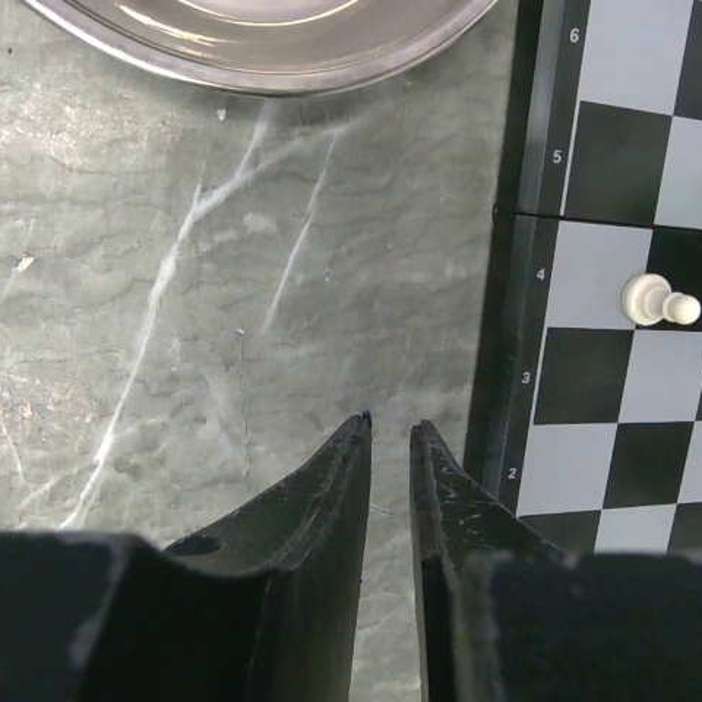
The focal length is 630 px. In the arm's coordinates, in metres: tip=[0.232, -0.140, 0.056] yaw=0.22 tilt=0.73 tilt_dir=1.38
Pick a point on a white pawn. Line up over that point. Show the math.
White pawn: at (651, 303)
Going straight down, the gripper lands at: (343, 379)
Gap right in the picture ≈ 0.089 m
Gap up in the picture ≈ 0.024 m
Picture right, in the arm's axes = (cos(yaw), sin(yaw)) = (cos(0.22), sin(0.22)) = (0.976, 0.218)
Picture up, in the arm's axes = (-sin(yaw), cos(yaw)) = (-0.218, 0.976)
Move = gap right * picture right + gap up * picture up = 0.089 * (0.976, 0.218) + 0.024 * (-0.218, 0.976) = (0.082, 0.043) m
Goal = tip + move = (0.232, -0.140) + (0.082, 0.043) = (0.314, -0.097) m
Length of the move = sqrt(0.082^2 + 0.043^2) = 0.093 m
Lined up before moving (within 0.02 m)? 0.093 >= 0.02, so no
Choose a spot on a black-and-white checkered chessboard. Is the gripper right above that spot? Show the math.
Black-and-white checkered chessboard: at (693, 84)
Going straight down, the gripper lands at: (343, 379)
Gap right in the picture ≈ 0.101 m
Gap up in the picture ≈ 0.088 m
Picture right, in the arm's axes = (cos(yaw), sin(yaw)) = (cos(0.22), sin(0.22)) = (0.976, 0.218)
Picture up, in the arm's axes = (-sin(yaw), cos(yaw)) = (-0.218, 0.976)
Move = gap right * picture right + gap up * picture up = 0.101 * (0.976, 0.218) + 0.088 * (-0.218, 0.976) = (0.079, 0.108) m
Goal = tip + move = (0.232, -0.140) + (0.079, 0.108) = (0.311, -0.032) m
Length of the move = sqrt(0.079^2 + 0.108^2) = 0.134 m
Lined up (within 0.02 m)? 0.134 >= 0.02, so no
